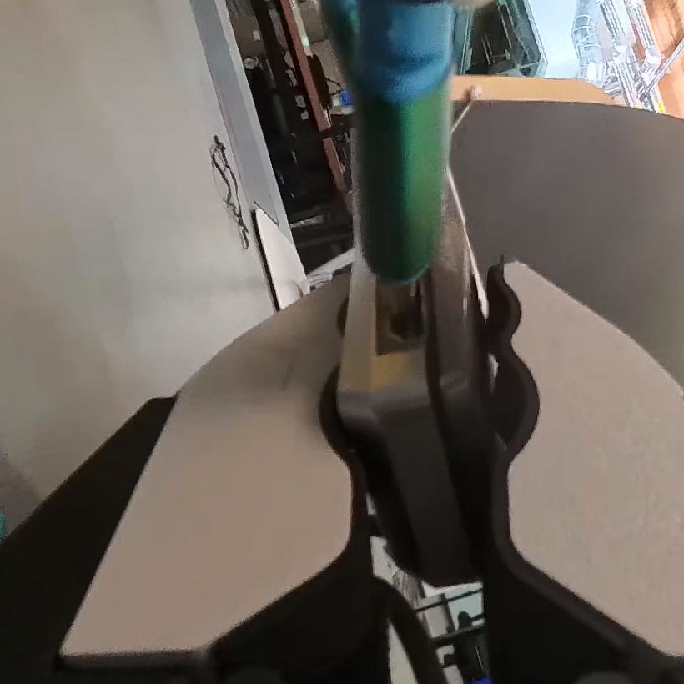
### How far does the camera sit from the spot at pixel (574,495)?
The camera is 76 mm from the spot at pixel (574,495).

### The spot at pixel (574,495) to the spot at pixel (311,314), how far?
I get 53 mm.

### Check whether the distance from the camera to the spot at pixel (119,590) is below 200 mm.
yes

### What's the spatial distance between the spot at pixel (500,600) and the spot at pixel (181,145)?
About 326 mm, straight-line.

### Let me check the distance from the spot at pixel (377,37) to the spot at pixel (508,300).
I'd say 58 mm.

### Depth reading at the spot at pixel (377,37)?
64 mm from the camera.

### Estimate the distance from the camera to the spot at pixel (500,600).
I'd say 73 mm.

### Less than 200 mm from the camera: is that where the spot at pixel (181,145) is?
no

